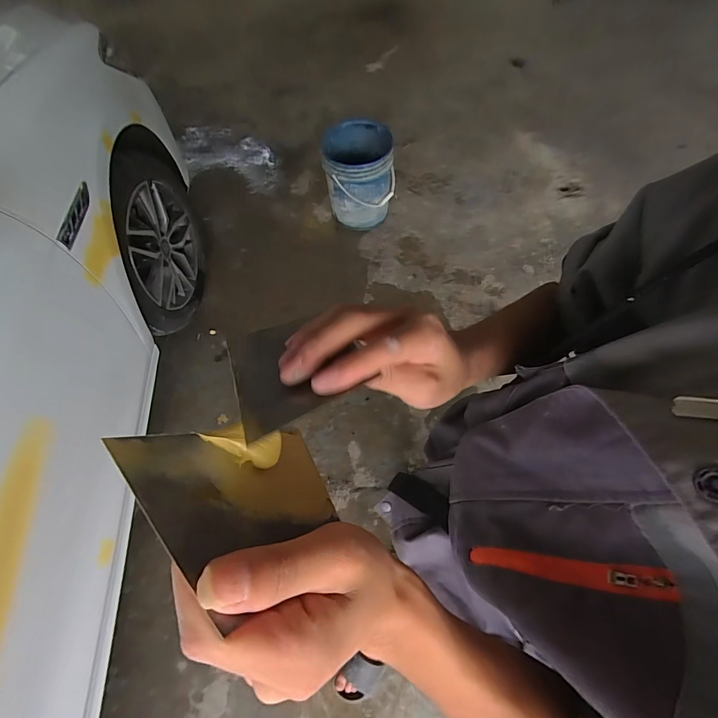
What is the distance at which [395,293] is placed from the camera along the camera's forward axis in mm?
1657

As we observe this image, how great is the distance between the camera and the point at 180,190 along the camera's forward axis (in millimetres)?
1487

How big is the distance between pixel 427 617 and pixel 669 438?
0.147 meters

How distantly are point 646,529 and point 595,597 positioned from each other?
59mm

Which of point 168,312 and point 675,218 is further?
point 168,312

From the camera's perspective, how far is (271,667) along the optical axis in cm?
13.3

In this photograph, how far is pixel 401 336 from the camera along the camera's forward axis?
0.216 meters

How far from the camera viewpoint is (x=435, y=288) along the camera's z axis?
1.653 m

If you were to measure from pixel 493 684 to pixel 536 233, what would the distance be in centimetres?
182.5

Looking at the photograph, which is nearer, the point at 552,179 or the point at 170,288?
the point at 170,288

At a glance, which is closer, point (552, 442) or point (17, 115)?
point (552, 442)

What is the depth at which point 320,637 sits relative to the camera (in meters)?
0.144

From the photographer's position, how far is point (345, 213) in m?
1.665

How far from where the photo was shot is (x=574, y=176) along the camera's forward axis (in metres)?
1.795

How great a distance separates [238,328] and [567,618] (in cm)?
156.3

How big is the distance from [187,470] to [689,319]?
9.23 inches

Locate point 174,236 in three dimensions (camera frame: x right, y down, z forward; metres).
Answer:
(-0.710, -0.474, 1.493)

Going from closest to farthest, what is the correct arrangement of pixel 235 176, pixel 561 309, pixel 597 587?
pixel 597 587 → pixel 561 309 → pixel 235 176

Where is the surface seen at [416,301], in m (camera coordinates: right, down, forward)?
(0.244, -0.242, 1.632)

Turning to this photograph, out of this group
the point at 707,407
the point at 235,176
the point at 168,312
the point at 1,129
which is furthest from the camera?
the point at 235,176

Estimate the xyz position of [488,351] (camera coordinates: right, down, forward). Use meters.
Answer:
(0.103, -0.006, 0.309)

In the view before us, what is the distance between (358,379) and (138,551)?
50.52 inches

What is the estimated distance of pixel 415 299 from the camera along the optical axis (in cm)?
164.2
